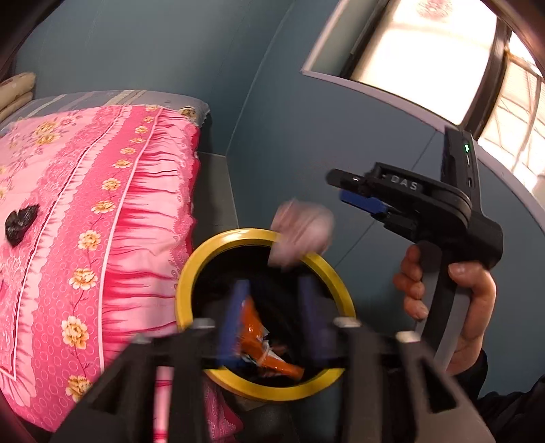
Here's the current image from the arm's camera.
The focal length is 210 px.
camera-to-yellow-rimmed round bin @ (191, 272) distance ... 0.255 m
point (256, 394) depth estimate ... 0.173 m
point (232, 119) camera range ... 1.507 m
